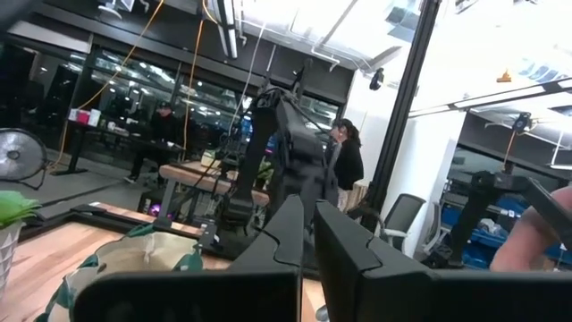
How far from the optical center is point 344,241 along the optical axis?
0.073 metres

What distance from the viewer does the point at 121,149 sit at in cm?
432.8

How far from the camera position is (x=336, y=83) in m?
5.022

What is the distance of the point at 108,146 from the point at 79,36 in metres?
1.928

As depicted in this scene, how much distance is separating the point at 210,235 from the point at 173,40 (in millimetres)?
4797

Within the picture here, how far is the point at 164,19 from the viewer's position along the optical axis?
467.8 centimetres

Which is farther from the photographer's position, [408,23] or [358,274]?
[408,23]

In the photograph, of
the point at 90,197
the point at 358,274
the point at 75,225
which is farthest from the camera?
the point at 90,197

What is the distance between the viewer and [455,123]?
373.8 centimetres

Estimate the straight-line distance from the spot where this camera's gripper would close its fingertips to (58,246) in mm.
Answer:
659

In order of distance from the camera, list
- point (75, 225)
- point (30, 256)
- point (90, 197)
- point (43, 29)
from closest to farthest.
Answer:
point (30, 256), point (75, 225), point (90, 197), point (43, 29)

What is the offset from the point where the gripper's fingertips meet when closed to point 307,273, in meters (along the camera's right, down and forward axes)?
(0.043, 0.274, 0.666)

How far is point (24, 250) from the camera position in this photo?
1.686ft

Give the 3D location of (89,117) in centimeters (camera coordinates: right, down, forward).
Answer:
(-273.6, -64.0, 396.2)

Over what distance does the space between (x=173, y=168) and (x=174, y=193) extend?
257mm

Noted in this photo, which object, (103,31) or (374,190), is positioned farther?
(103,31)

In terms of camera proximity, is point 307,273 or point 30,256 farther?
point 307,273

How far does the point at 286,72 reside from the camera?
4.844m

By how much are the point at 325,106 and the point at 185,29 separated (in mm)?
2652

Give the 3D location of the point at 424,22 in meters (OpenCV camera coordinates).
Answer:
(0.382, -0.396, 0.805)

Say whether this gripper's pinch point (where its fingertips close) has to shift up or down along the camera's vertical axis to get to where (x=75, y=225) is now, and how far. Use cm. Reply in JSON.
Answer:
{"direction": "down", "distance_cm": 12.6}

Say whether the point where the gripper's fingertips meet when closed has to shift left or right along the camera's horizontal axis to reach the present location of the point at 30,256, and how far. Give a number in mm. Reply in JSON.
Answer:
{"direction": "left", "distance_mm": 462}

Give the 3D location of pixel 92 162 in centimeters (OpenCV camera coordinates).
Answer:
(-290.9, -2.5, 427.3)

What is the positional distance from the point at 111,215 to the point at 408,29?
323.5cm

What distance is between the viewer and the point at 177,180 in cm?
194.2

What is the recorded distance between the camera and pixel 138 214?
842mm

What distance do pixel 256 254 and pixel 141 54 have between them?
5.484 m
